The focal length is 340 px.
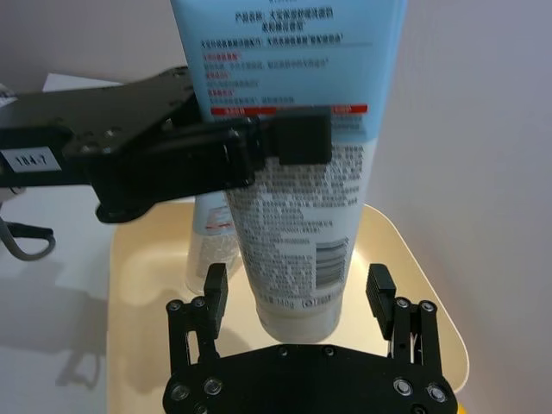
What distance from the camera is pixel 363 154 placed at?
0.344 feet

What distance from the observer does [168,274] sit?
1.325ft

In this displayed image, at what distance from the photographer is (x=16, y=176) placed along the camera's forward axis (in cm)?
12.1

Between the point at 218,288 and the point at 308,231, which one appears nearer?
the point at 308,231

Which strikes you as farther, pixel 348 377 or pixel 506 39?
pixel 506 39

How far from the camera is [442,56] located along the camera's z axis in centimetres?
41.8

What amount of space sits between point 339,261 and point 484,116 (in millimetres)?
330

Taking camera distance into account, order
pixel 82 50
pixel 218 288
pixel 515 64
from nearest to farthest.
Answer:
1. pixel 218 288
2. pixel 515 64
3. pixel 82 50

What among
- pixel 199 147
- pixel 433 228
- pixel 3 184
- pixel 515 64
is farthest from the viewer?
pixel 433 228

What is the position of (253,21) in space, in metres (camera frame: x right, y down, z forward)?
(-0.006, -0.049, 0.088)

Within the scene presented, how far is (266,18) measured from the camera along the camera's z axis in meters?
0.087

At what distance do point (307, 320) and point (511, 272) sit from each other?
0.294 m

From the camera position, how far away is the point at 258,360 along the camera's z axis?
0.117 metres

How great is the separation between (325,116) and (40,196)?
46.5 cm

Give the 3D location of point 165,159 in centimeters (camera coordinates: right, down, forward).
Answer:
(-3.1, -1.3, 9.3)

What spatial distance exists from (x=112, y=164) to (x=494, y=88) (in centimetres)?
40.4

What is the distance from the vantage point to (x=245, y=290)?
41.4cm

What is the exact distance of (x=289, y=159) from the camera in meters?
0.113

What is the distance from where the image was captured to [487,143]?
36.8 centimetres

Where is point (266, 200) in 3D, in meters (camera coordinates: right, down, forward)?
(-0.004, -0.002, 0.115)

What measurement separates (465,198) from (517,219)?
0.063 metres

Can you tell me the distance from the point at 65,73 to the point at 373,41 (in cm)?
69.1

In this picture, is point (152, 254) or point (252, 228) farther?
point (152, 254)
